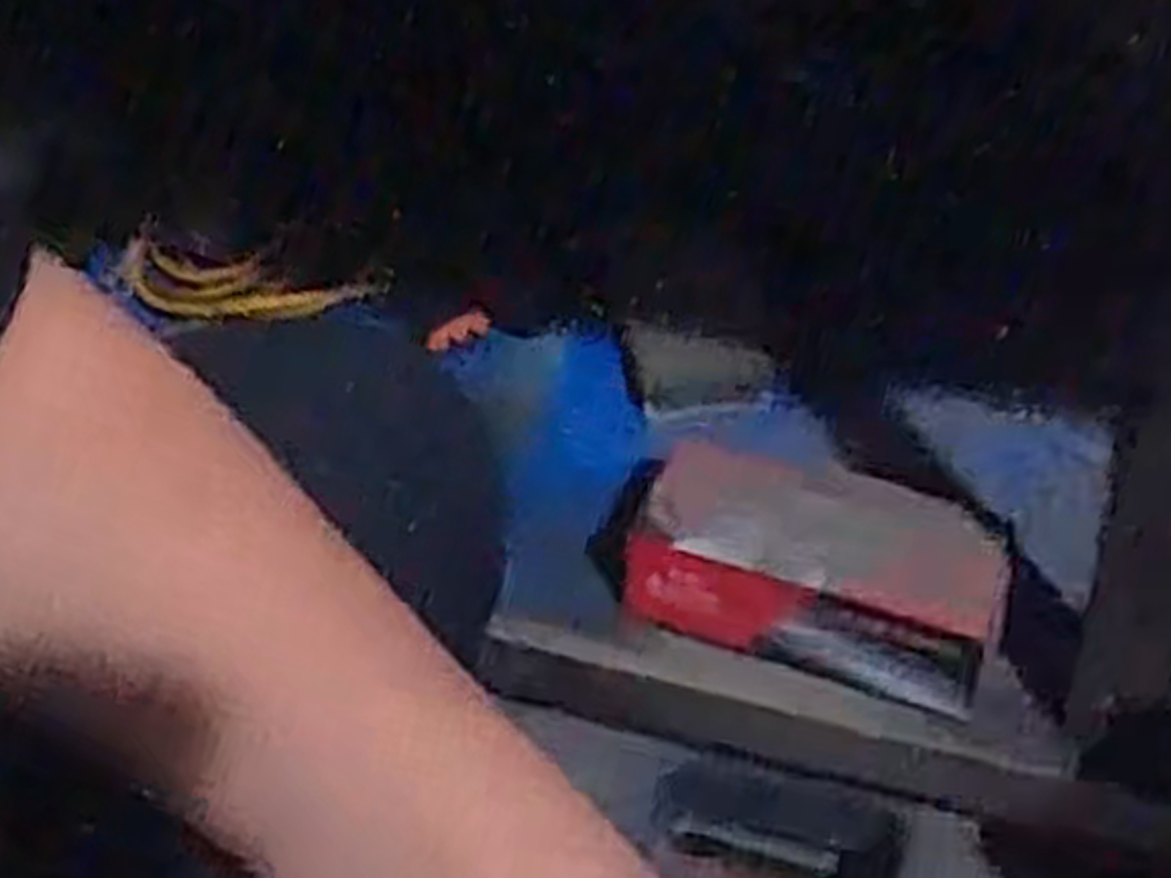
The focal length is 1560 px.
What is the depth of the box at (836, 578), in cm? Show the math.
Edge pixels: (633, 511), (1002, 626)
Actual size ≈ 18.4 cm
Size in the image = √((1002 - 633)² + (626 - 511)²) = 387 px
Depth = focal length · actual size / size in the image = 1560 · 18.4 / 387 = 74.2 cm
